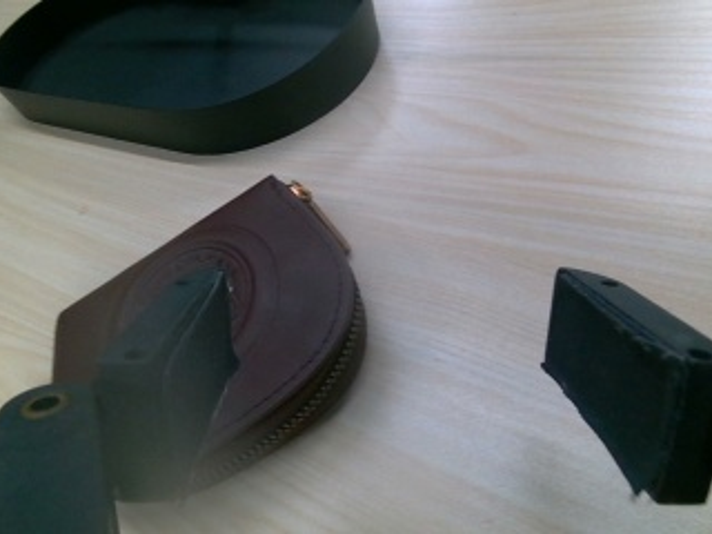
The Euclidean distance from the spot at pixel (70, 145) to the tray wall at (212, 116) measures 4.9 in.
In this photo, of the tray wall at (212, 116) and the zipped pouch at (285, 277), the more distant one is the tray wall.
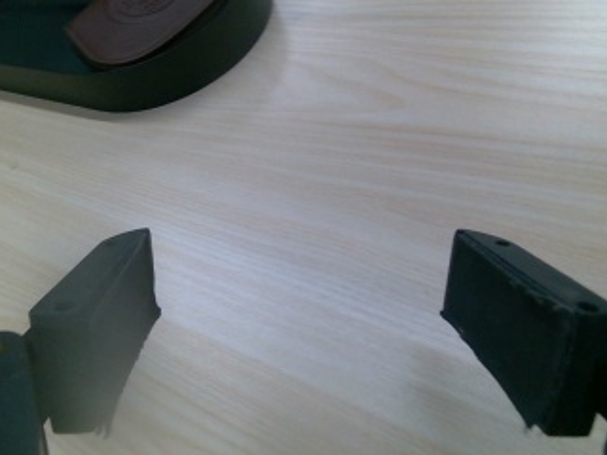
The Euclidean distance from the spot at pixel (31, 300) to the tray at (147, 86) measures 4.9 in.
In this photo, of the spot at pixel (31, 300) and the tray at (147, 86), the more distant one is the tray at (147, 86).
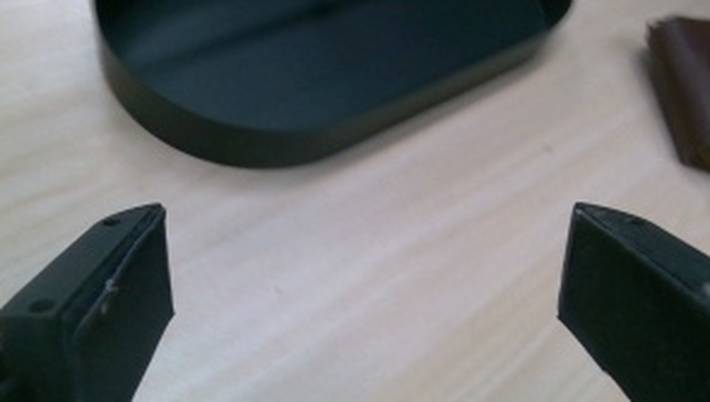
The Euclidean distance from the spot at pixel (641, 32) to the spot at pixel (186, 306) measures 14.4 in.
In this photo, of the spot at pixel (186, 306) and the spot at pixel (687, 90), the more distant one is the spot at pixel (687, 90).
